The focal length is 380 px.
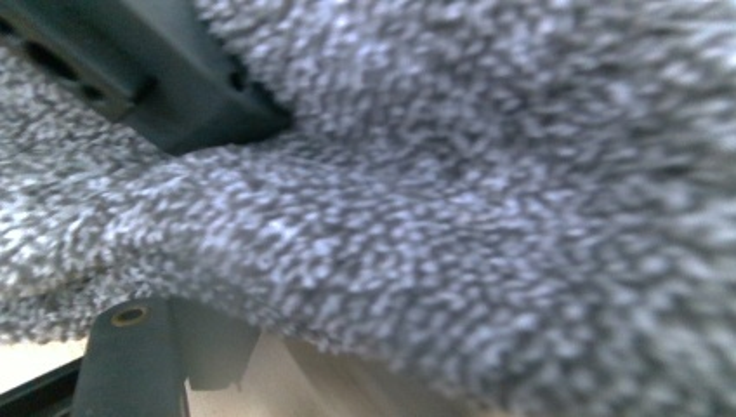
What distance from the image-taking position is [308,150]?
0.204 ft

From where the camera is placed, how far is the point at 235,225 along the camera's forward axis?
2.19 inches

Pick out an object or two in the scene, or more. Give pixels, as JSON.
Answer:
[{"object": "cloth", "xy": [434, 216]}]

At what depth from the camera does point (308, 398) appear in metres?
0.083

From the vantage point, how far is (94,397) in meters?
0.048

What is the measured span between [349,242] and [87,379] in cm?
3.9

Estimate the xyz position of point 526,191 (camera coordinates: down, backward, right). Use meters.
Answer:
(-0.002, -0.054, 0.023)

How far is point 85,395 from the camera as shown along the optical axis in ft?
0.158

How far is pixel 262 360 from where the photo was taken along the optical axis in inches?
3.41

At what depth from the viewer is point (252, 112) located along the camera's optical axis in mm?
58

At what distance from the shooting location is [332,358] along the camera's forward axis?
3.30 inches

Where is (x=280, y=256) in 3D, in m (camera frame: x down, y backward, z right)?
(0.007, -0.053, -0.012)

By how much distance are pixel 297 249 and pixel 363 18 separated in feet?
0.107
